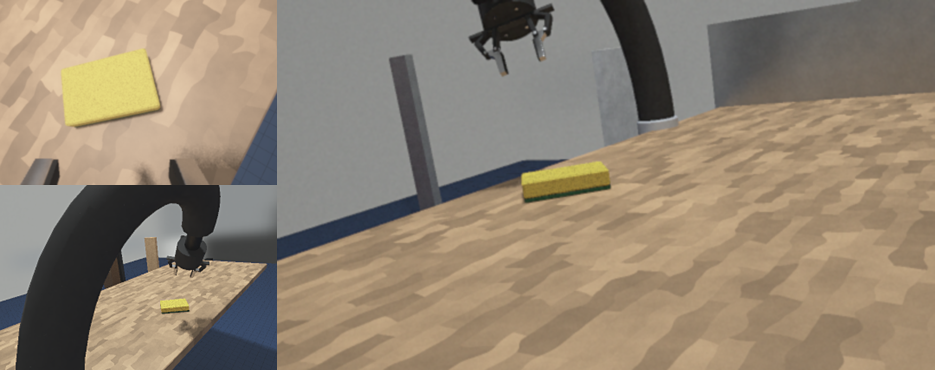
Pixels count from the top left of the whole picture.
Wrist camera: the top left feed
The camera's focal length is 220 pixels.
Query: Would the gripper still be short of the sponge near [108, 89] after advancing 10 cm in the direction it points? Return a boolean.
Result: true
